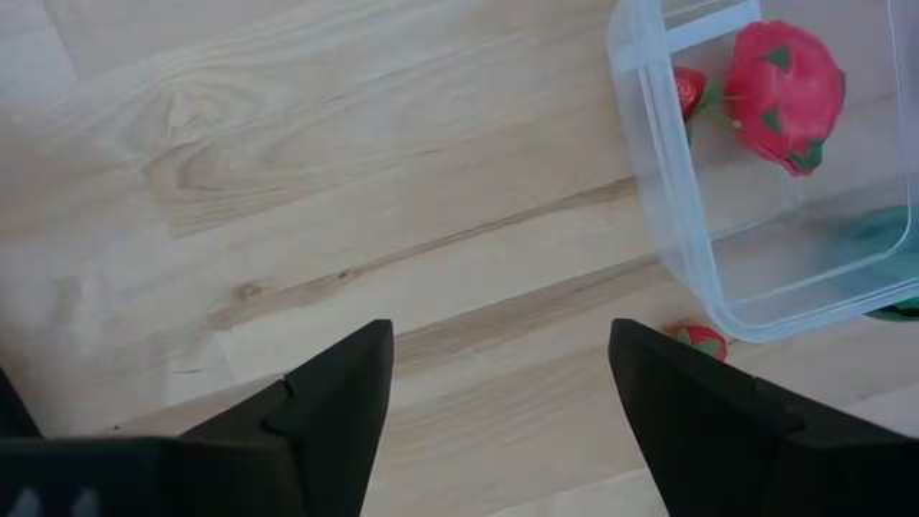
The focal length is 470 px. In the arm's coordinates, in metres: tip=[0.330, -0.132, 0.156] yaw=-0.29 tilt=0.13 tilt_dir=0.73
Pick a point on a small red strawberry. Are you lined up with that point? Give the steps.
Small red strawberry: at (700, 331)
Going straight down, the gripper lands at: (462, 230)
Gap right in the image ≈ 0.136 m
Gap up in the image ≈ -0.057 m
Image right, in the arm's axes = (cos(yaw), sin(yaw)) = (cos(-0.29), sin(-0.29)) = (0.958, -0.286)
Image up, in the arm's axes = (-sin(yaw), cos(yaw)) = (0.286, 0.958)
Move = gap right × image right + gap up × image up = 0.136 × (0.958, -0.286) + (-0.057) × (0.286, 0.958) = (0.114, -0.094) m
Target = tip + move = (0.330, -0.132) + (0.114, -0.094) = (0.444, -0.226) m
Length of the move = √(0.114² + (-0.094)²) = 0.148 m
Lined up (within 0.02 m)? 0.148 ≥ 0.02, so no
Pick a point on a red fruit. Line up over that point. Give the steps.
Red fruit: at (786, 78)
Going straight down, the gripper lands at: (462, 230)
Gap right in the image ≈ 0.147 m
Gap up in the image ≈ 0.077 m
Image right, in the arm's axes = (cos(yaw), sin(yaw)) = (cos(-0.29), sin(-0.29)) = (0.958, -0.286)
Image up, in the arm's axes = (-sin(yaw), cos(yaw)) = (0.286, 0.958)
Move = gap right × image right + gap up × image up = 0.147 × (0.958, -0.286) + 0.077 × (0.286, 0.958) = (0.163, 0.032) m
Target = tip + move = (0.330, -0.132) + (0.163, 0.032) = (0.493, -0.100) m
Length of the move = √(0.163² + 0.032²) = 0.166 m
Lined up before the move (within 0.02 m)? 0.166 ≥ 0.02, so no
